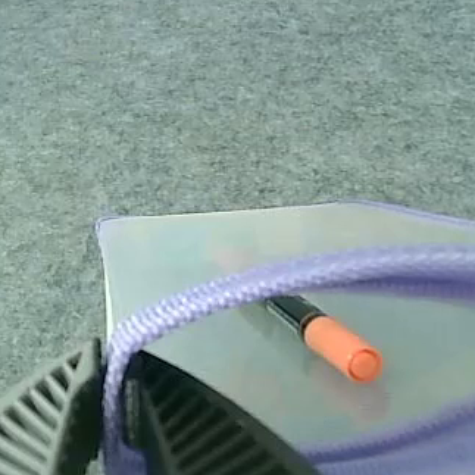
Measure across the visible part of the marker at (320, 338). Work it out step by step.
Real size ~ 1.5 cm
Edges: (312, 350), (334, 321)
Apparent size = sqrt((334 - 312)**2 + (350 - 321)**2) = 36 px
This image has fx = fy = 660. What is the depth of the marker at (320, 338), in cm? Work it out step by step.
Depth = focal length * real size / apparent size = 660 * 1.5 / 36 = 27.5 cm
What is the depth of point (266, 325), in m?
0.274
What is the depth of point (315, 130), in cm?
35.4
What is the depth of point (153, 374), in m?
0.125
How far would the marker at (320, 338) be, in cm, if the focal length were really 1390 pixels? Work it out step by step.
Depth = focal length * real size / apparent size = 1390 * 1.5 / 36 = 57.9 cm
